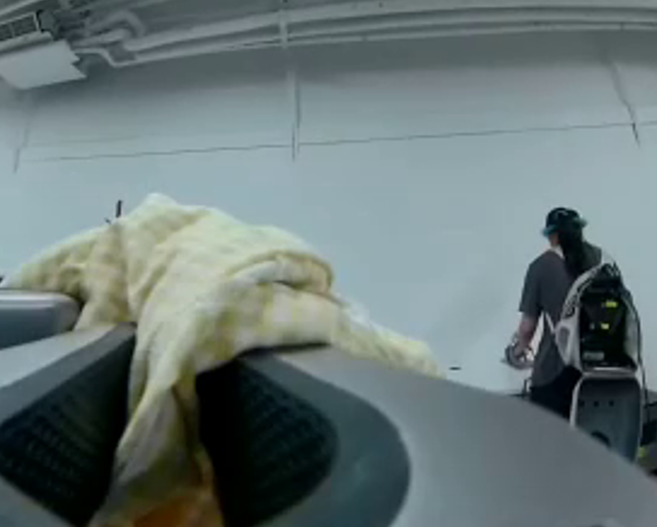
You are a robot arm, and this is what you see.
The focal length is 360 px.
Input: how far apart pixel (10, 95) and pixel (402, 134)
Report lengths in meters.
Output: My estimate is 3.63 m.
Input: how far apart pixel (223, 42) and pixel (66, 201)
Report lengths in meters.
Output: My estimate is 1.78 m.
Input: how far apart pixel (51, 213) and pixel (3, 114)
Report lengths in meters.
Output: My estimate is 1.39 m.
